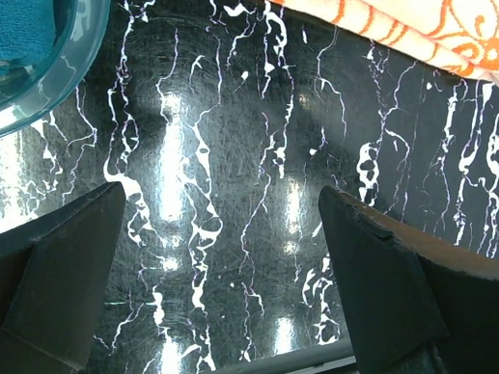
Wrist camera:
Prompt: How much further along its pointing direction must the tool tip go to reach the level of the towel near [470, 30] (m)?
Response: The forward offset of the towel near [470, 30] from the gripper's fingertips along the tool axis is 0.211m.

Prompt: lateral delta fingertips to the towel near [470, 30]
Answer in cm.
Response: The side offset from the fingertips to the towel near [470, 30] works out to 21.6cm to the right.

